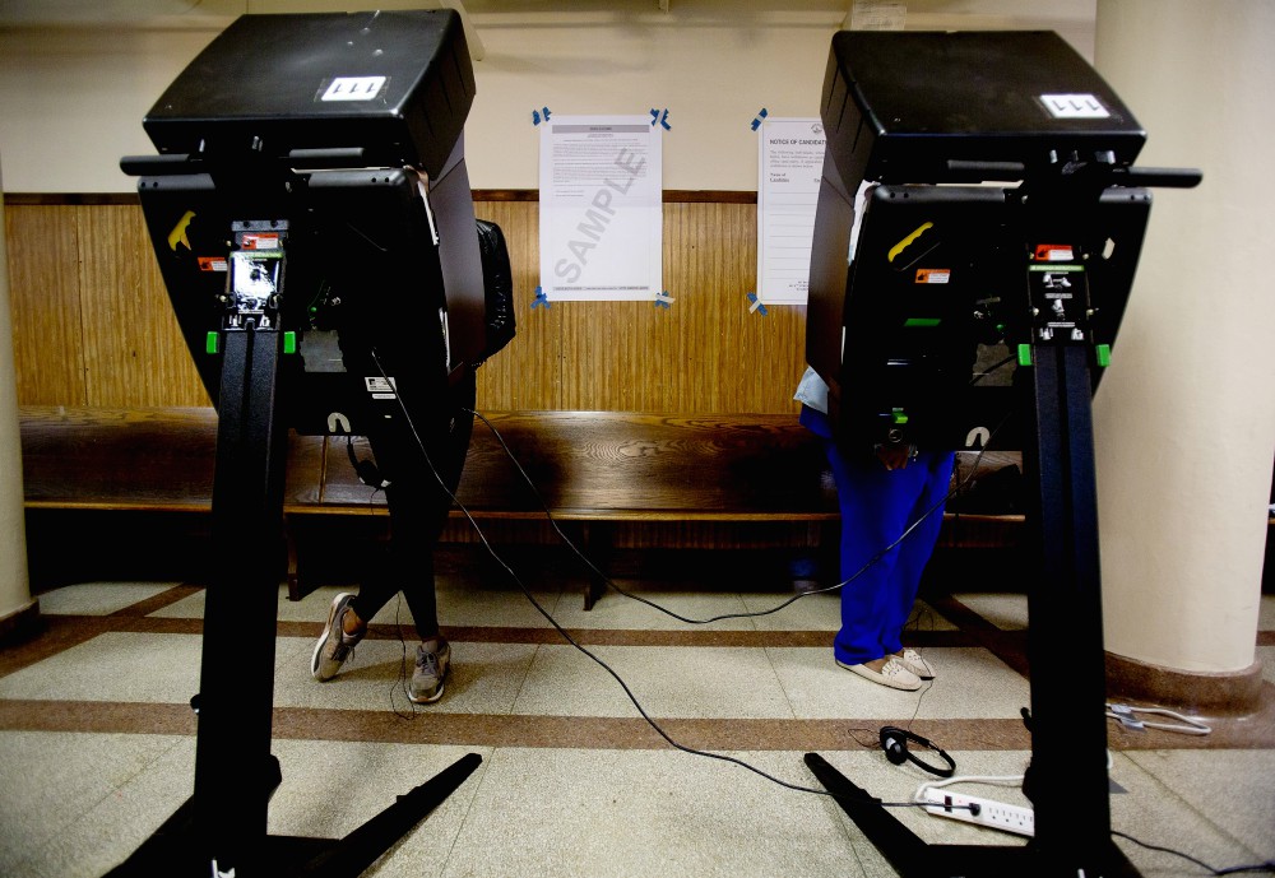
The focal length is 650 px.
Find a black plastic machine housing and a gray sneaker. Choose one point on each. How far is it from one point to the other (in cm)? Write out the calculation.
Black plastic machine housing: at (324, 198), depth ≈ 95.9 cm
Gray sneaker: at (334, 641), depth ≈ 166.9 cm
Gap in the image plane ≈ 93.2 cm
Depth gap = 166.9 - 95.9 = 71.0 cm
Distance = sqrt(gap in the image plane^2 + depth gap^2) = sqrt(93.2^2 + 71.0^2) = 117.2 cm
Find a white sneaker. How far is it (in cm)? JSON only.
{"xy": [888, 674], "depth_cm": 167.3}
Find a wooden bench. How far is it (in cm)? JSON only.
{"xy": [494, 483], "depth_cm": 227.8}
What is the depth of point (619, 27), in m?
2.339
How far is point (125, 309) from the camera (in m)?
2.402
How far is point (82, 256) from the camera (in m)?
2.383
